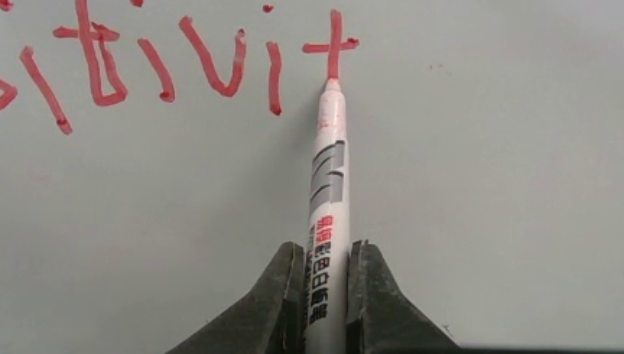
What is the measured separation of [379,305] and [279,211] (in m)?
0.130

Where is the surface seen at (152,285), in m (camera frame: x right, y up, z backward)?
(-0.061, -0.042, -0.246)

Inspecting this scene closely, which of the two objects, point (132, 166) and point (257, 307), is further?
point (132, 166)

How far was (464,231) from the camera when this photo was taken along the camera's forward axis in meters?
0.239

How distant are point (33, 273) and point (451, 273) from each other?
16.0cm

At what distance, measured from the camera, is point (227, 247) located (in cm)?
23.7

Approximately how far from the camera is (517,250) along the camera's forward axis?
0.806 ft

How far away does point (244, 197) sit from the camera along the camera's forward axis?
0.224 meters

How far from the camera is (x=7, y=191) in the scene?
0.218 m

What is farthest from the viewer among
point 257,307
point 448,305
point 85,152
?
point 448,305

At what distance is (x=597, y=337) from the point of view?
0.920 feet

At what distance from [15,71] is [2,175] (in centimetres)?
3.9

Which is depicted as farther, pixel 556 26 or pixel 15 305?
pixel 15 305

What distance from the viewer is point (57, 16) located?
184 mm

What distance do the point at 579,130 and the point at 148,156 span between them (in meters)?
0.148

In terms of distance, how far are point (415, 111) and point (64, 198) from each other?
0.123m

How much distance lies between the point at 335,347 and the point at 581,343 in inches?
9.39

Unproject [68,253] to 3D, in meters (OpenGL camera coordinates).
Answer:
(-0.088, -0.028, -0.235)

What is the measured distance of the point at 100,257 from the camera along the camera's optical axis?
9.32 inches

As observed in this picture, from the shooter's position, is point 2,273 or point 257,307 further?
point 2,273

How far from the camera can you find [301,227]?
0.233 meters

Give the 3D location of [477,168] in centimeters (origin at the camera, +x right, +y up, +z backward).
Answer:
(6.0, 0.3, -22.1)

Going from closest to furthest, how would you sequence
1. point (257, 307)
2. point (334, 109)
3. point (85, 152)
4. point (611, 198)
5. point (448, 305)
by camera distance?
point (257, 307), point (334, 109), point (85, 152), point (611, 198), point (448, 305)
